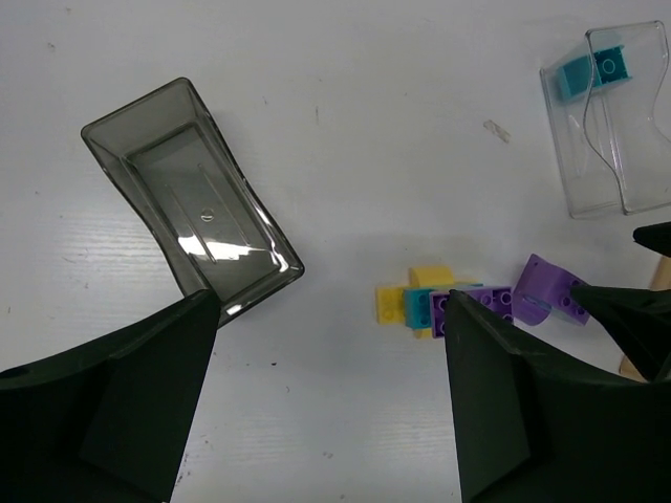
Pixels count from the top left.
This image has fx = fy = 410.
Input: From the point at [229, 371], how far is the point at [373, 93]?
Options: 45.8 centimeters | 27.3 centimeters
Output: 27.3 centimeters
Input: the depth at the point at [568, 102]?
Options: 40.8 centimeters | 60.9 centimeters | 91.1 centimeters
Output: 40.8 centimeters
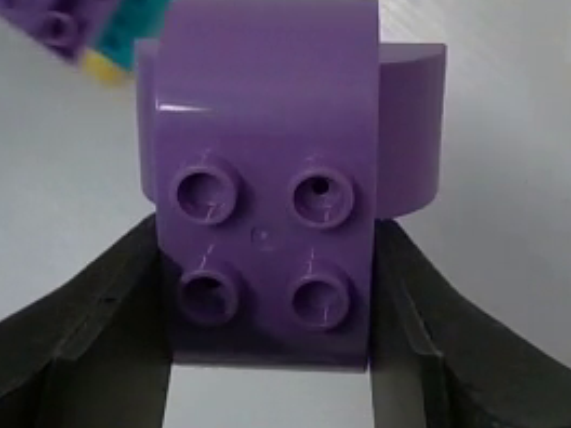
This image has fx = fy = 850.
Input: From the point at [174, 346], how far is the point at [559, 366]?
Options: 4.6 centimeters | 2.3 centimeters | 3.3 centimeters | 6.5 centimeters
Output: 6.5 centimeters
Input: the depth at the point at [325, 78]?
Options: 11.4 centimeters | 21.8 centimeters | 5.9 centimeters
Output: 11.4 centimeters
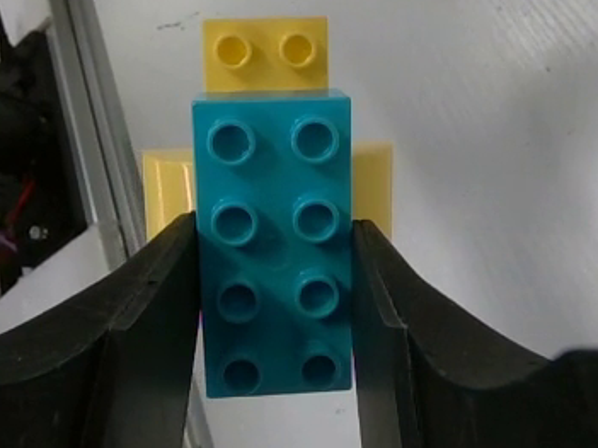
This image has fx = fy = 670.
Input: From the point at [295, 339], how far is the point at [218, 104]?
Options: 4.9 centimeters | 2.0 centimeters | 3.2 centimeters
Output: 4.9 centimeters
Input: the depth at the point at [186, 373]?
Options: 12.9 centimeters | 6.4 centimeters
Output: 12.9 centimeters
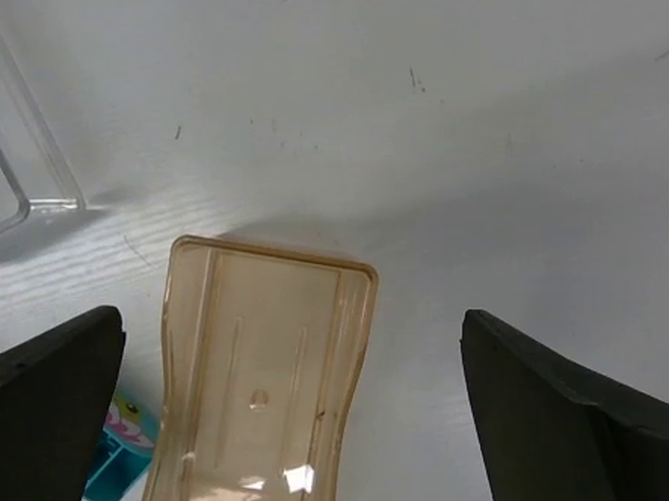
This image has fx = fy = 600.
Input: From the point at [364, 234], how far is the point at [33, 352]?
Options: 19.6 centimeters | 27.5 centimeters
Output: 19.6 centimeters
Input: the depth at the point at [322, 177]?
Options: 16.8 centimeters | 5.8 centimeters | 9.9 centimeters | 28.7 centimeters
Output: 28.7 centimeters
